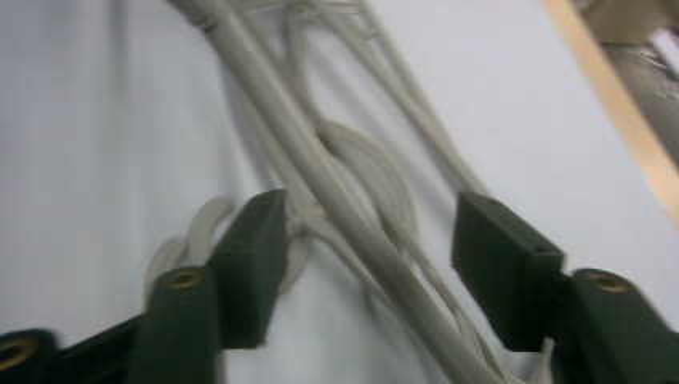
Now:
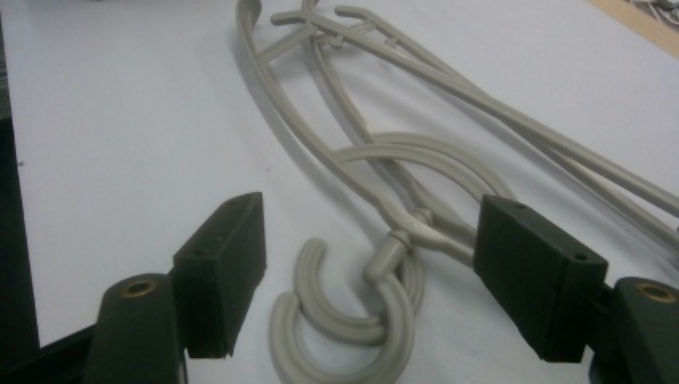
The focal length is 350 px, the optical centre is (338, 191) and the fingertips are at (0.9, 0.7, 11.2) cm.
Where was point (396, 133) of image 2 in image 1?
[338, 125]
